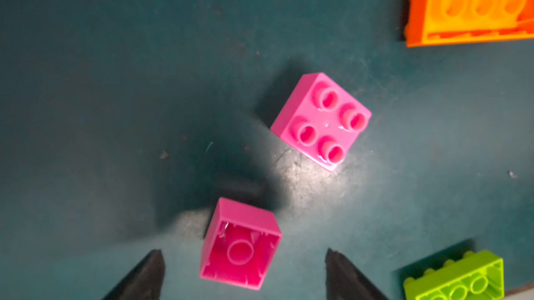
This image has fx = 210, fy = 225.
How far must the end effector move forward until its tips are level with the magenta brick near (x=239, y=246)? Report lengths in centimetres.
0.7 centimetres
